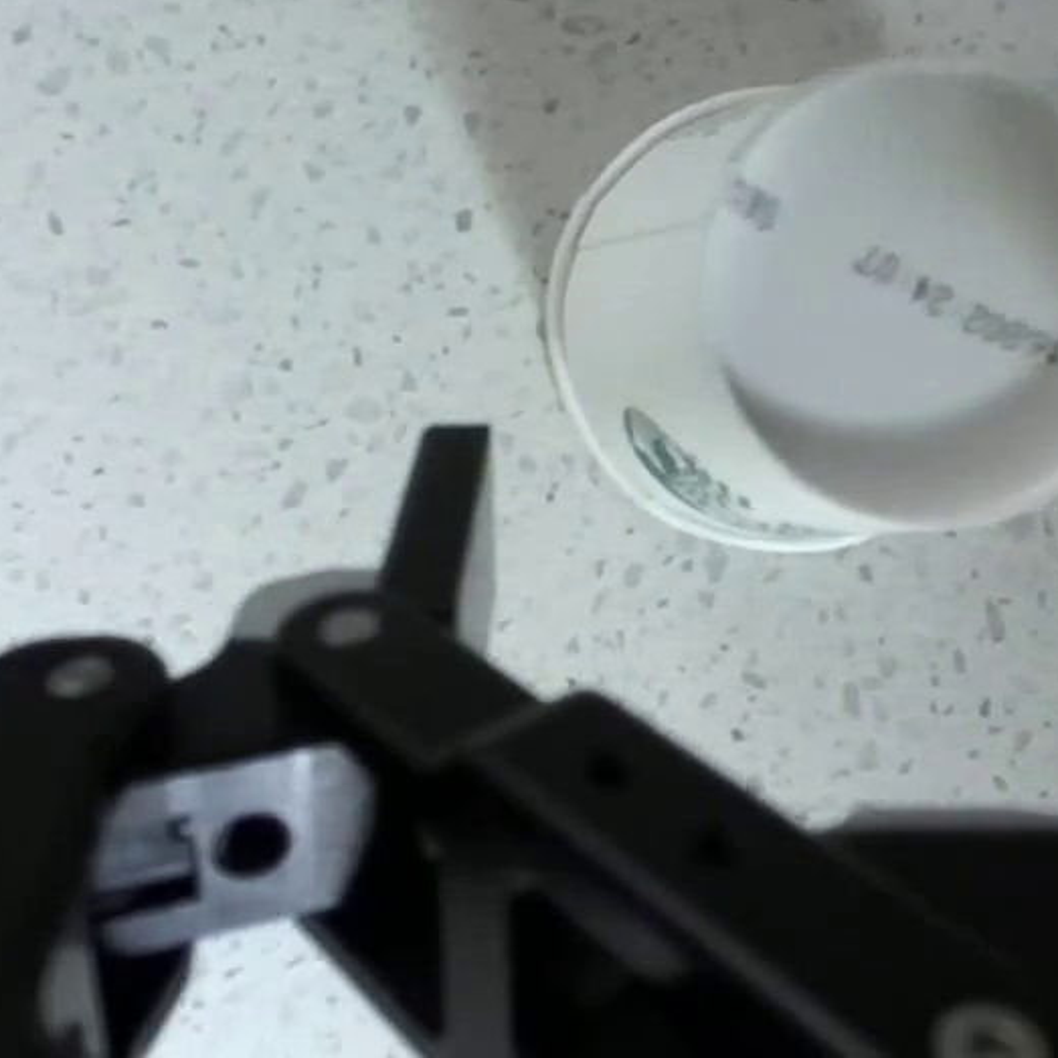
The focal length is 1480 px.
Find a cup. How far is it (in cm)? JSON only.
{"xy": [856, 282], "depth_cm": 16.1}
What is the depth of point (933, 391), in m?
0.162
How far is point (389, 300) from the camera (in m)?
0.250
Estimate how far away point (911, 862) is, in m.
0.091
